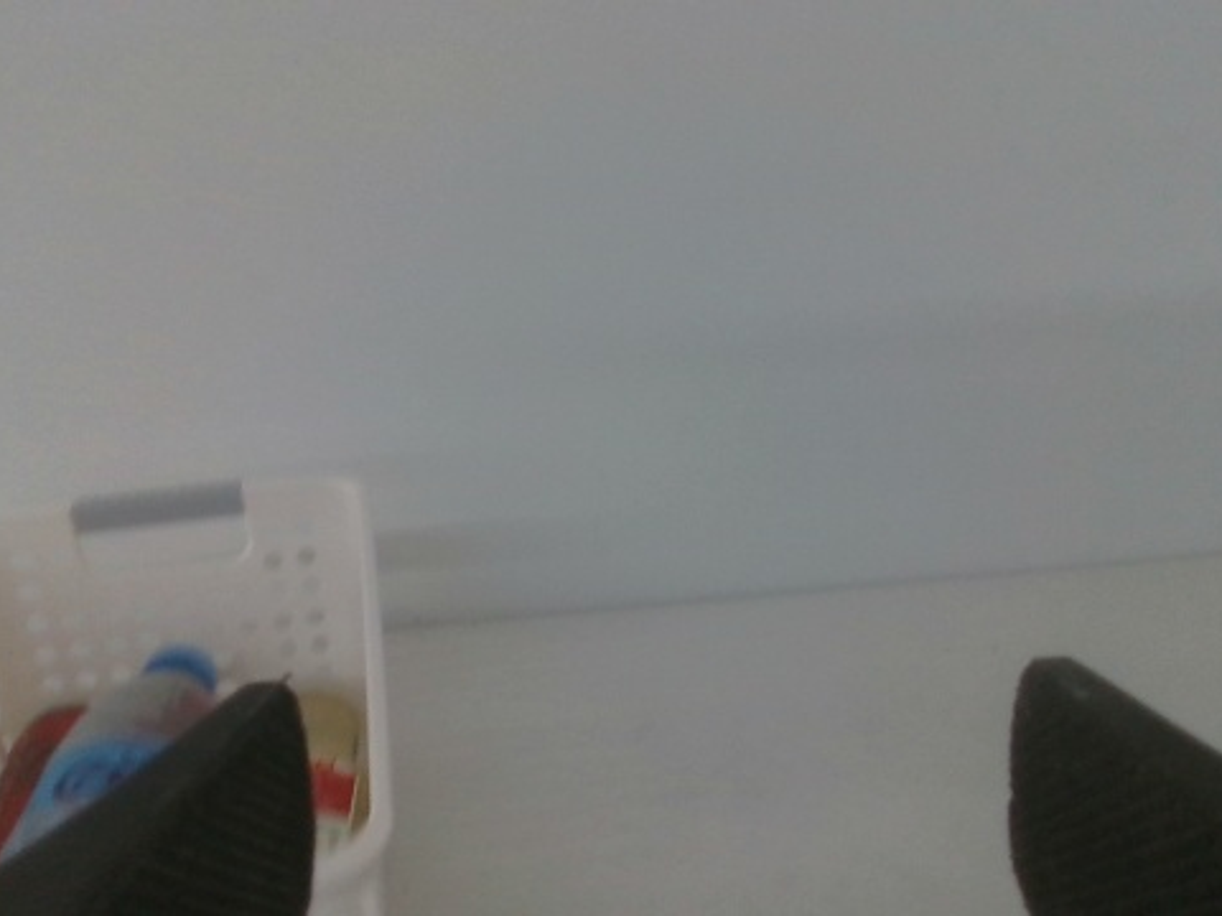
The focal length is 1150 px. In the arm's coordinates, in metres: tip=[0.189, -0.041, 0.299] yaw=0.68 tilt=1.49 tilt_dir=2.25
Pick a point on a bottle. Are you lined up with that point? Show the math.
Bottle: at (133, 721)
Where the gripper would land, going straight down: below the image
Error right in the image ≈ -0.202 m
Error up in the image ≈ 0.291 m
Image right, in the arm's axes = (cos(yaw), sin(yaw)) = (cos(0.68), sin(0.68)) = (0.778, 0.629)
Image up, in the arm's axes = (-sin(yaw), cos(yaw)) = (-0.629, 0.778)
Move = error right · image right + error up · image up = -0.202 · (0.778, 0.629) + 0.291 · (-0.629, 0.778) = (-0.340, 0.099) m
Goal = tip + move = (0.189, -0.041) + (-0.340, 0.099) = (-0.151, 0.058) m
Distance to move = √((-0.340)² + 0.099²) = 0.354 m
Lined up (within 0.02 m)? 0.354 ≥ 0.02, so no
